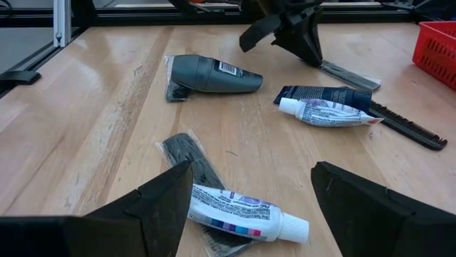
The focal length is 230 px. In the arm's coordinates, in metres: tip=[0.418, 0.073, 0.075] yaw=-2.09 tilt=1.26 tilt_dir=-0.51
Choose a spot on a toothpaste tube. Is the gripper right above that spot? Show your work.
Toothpaste tube: at (242, 212)
Going straight down, the gripper lands at: (250, 234)
Offset right in the picture: about -0.004 m
Offset up in the picture: about 0.014 m
Picture right, in the arm's axes = (cos(yaw), sin(yaw)) = (cos(-2.09), sin(-2.09)) = (-0.496, -0.868)
Picture up, in the arm's axes = (-sin(yaw), cos(yaw)) = (0.868, -0.496)
Move = offset right * picture right + offset up * picture up = -0.004 * (-0.496, -0.868) + 0.014 * (0.868, -0.496) = (0.014, -0.003) m
New position = tip + move = (0.418, 0.073) + (0.014, -0.003) = (0.432, 0.070) m
Distance to move = sqrt(0.014^2 + (-0.003)^2) = 0.014 m
Lined up (within 0.02 m)? 0.014 < 0.02, so yes
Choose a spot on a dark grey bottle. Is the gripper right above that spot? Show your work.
Dark grey bottle: at (210, 75)
Going straight down, the gripper lands at: (250, 234)
Offset right in the picture: about -0.035 m
Offset up in the picture: about 0.179 m
Picture right, in the arm's axes = (cos(yaw), sin(yaw)) = (cos(-2.09), sin(-2.09)) = (-0.496, -0.868)
Picture up, in the arm's axes = (-sin(yaw), cos(yaw)) = (0.868, -0.496)
Move = offset right * picture right + offset up * picture up = -0.035 * (-0.496, -0.868) + 0.179 * (0.868, -0.496) = (0.173, -0.058) m
New position = tip + move = (0.418, 0.073) + (0.173, -0.058) = (0.591, 0.015) m
Distance to move = sqrt(0.173^2 + (-0.058)^2) = 0.182 m
Lined up (within 0.02 m)? 0.182 >= 0.02, so no
